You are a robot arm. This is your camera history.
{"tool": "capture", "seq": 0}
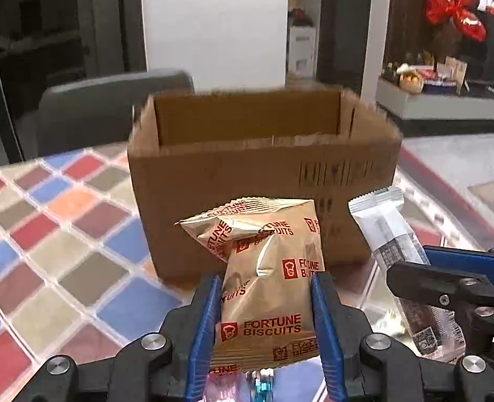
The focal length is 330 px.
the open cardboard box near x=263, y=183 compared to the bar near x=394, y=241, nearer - The bar.
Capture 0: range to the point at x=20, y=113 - 273 centimetres.
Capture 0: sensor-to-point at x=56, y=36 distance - 245 centimetres.
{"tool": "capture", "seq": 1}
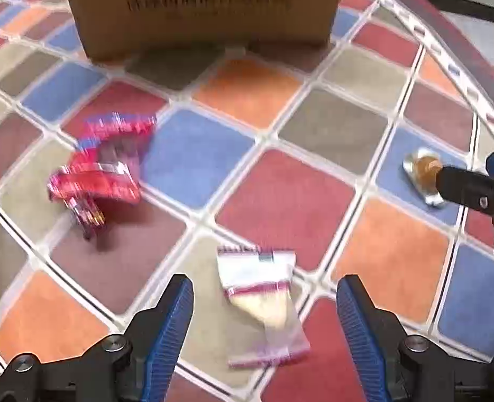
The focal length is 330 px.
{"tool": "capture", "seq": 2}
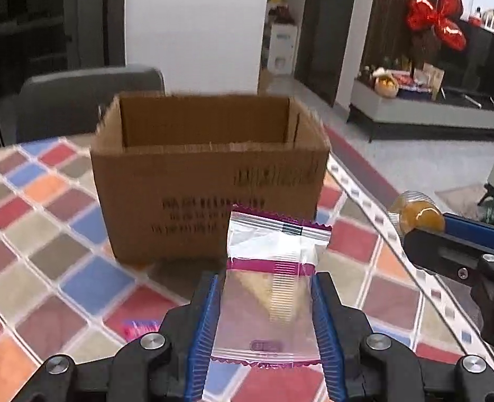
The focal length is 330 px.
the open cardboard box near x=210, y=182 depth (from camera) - 31 centimetres.
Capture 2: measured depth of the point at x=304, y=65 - 332 centimetres.
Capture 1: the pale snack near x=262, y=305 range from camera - 16 centimetres.
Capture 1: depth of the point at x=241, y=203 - 20 centimetres.
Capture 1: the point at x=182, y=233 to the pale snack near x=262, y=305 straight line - 6 centimetres.
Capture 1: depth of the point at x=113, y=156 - 19 centimetres.
